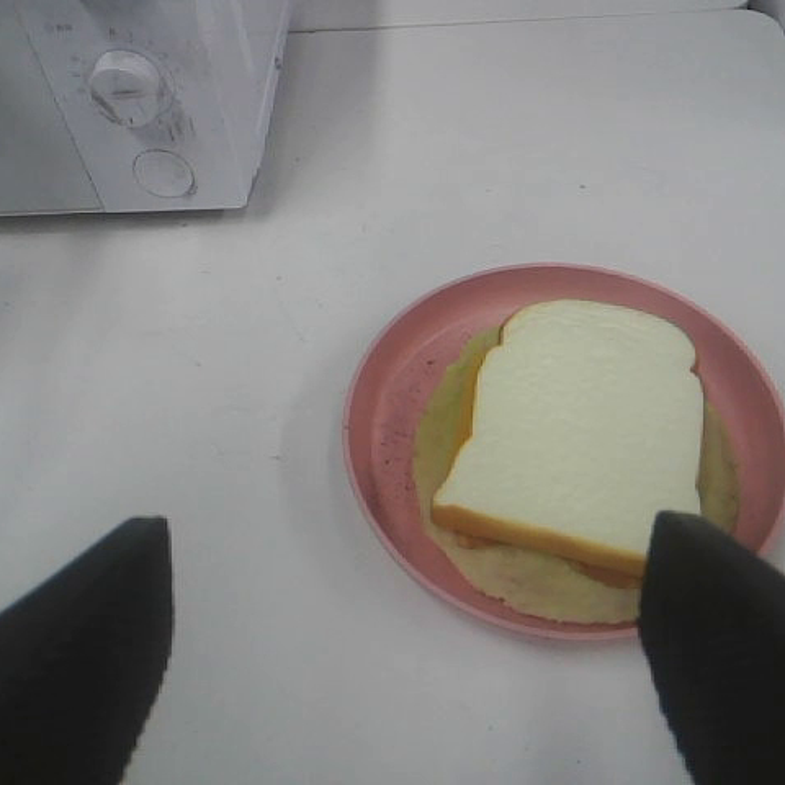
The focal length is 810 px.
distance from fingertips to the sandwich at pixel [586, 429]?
approx. 24.9cm
